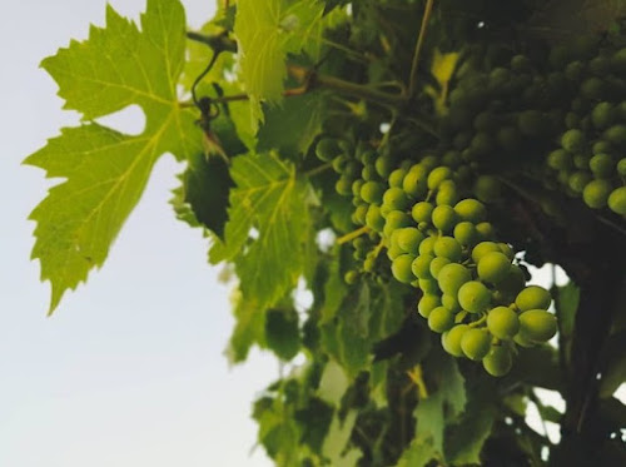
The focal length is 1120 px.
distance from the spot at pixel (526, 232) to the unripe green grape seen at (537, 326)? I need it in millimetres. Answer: 172
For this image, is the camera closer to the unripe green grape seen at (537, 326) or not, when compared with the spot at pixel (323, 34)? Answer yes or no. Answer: Yes
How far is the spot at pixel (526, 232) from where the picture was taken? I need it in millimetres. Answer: 558
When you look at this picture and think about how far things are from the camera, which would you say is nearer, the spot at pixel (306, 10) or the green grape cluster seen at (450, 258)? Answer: green grape cluster seen at (450, 258)
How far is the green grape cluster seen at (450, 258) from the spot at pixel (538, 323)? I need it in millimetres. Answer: 55
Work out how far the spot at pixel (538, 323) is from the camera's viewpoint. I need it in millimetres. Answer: 391
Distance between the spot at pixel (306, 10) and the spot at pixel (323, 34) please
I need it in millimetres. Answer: 41
